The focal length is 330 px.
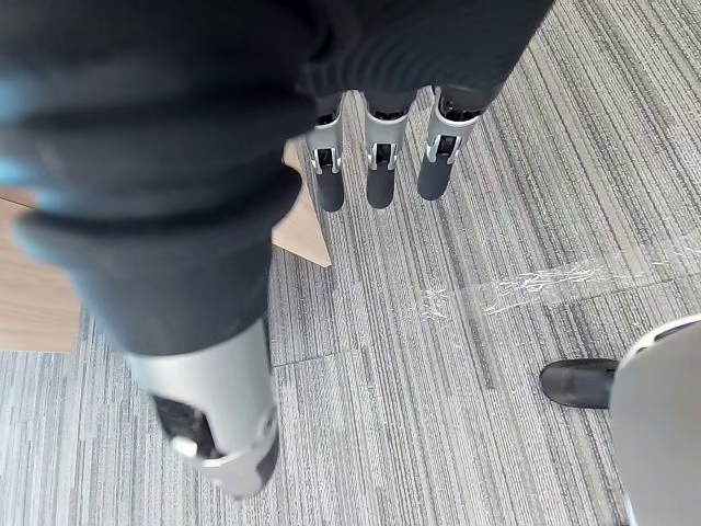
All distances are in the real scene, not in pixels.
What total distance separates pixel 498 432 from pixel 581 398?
0.441ft

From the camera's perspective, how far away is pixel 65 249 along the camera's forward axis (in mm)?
44

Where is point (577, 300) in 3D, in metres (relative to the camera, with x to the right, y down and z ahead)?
(0.364, 0.038, 0.510)

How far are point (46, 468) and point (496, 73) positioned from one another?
1.703 meters

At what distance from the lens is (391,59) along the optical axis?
0.064m

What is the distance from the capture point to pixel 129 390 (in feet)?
3.329

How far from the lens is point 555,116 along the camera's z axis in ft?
1.908

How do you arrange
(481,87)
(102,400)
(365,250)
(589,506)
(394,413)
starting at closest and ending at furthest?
(481,87) < (589,506) < (394,413) < (365,250) < (102,400)

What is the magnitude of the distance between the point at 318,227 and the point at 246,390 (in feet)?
2.179

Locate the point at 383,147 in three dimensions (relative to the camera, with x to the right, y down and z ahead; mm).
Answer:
(20, -58, 151)

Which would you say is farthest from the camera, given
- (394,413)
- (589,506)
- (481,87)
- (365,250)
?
(365,250)

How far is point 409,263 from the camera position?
64.8 centimetres

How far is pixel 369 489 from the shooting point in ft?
1.944

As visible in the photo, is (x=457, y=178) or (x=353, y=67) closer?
(x=353, y=67)

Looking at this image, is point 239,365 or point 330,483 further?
point 330,483

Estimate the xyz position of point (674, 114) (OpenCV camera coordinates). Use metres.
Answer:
(0.514, -0.248, 0.501)

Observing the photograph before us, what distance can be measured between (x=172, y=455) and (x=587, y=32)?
1273 mm

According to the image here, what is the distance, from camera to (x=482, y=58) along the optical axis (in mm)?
71

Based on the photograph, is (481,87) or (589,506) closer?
(481,87)

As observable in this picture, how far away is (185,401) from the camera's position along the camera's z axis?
6.0 centimetres

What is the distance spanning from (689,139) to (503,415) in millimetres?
501

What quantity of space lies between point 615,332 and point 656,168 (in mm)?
259

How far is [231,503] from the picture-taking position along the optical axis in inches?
28.67
